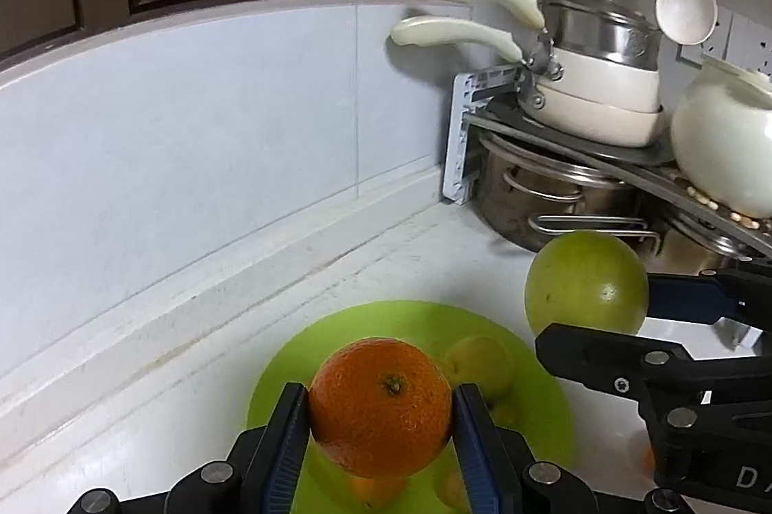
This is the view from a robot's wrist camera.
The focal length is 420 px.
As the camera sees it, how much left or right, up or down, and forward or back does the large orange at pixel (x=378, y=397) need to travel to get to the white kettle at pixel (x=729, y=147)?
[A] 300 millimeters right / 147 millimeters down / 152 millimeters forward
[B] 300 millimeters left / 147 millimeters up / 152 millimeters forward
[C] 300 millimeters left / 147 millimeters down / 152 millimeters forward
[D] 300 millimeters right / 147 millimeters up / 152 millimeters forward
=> [D] 300 millimeters right / 147 millimeters up / 152 millimeters forward
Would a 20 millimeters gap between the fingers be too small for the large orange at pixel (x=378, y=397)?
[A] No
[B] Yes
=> [B] Yes
